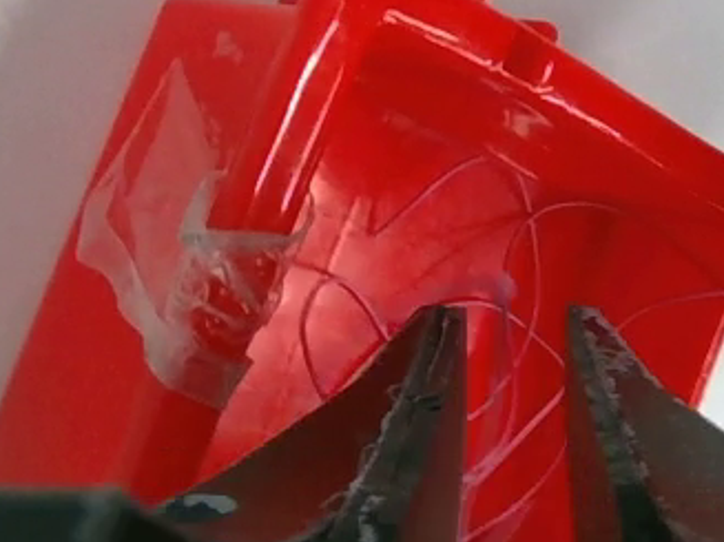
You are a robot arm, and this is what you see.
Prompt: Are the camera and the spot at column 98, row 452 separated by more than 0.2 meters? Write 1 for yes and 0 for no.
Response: 0

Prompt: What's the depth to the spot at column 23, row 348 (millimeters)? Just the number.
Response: 197

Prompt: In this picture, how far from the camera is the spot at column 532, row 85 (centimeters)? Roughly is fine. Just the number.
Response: 15

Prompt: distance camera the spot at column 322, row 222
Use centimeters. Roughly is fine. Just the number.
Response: 22

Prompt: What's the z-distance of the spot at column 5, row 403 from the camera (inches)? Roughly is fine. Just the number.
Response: 8

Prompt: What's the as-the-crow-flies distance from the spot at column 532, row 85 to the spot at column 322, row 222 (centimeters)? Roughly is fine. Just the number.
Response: 9

